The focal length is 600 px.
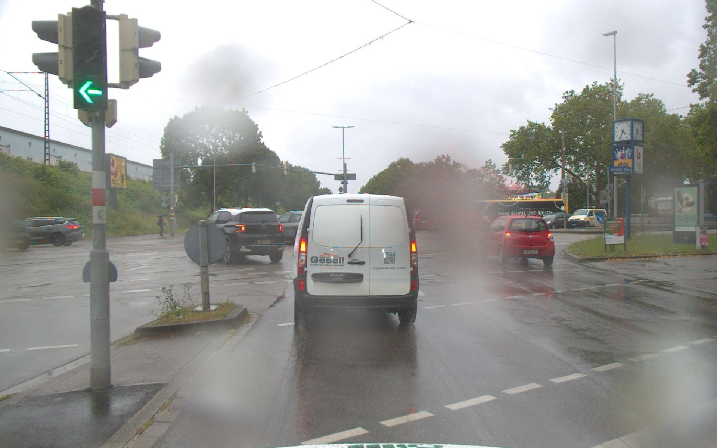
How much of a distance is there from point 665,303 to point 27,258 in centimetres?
975

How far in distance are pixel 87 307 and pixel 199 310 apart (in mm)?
3377

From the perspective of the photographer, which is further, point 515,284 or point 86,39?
point 515,284

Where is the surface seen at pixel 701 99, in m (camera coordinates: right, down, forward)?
(20.47, -7.00, 36.57)

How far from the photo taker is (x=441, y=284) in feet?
26.0

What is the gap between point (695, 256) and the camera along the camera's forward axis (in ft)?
64.1

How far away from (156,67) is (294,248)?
314cm

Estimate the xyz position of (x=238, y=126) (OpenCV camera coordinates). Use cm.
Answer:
(-1352, -961, 6453)

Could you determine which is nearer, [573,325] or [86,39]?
[86,39]

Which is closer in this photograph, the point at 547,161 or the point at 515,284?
the point at 515,284

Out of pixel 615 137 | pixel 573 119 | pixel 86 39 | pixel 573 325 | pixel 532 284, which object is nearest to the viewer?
pixel 86 39

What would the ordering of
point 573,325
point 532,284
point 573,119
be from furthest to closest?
point 573,119
point 532,284
point 573,325

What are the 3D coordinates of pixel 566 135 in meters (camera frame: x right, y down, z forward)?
(25.25, -10.09, 75.41)

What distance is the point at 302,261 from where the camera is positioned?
7708mm

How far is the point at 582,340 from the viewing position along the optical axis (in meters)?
7.45

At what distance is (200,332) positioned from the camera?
25.7 ft

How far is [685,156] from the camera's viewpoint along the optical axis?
7945 centimetres

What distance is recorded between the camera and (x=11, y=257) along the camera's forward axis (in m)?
5.06

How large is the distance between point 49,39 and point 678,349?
7.18 m

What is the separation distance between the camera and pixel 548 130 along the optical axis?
74.8 meters

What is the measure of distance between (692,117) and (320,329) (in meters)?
35.8

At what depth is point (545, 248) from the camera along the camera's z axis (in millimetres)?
17651

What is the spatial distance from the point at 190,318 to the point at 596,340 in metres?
5.20
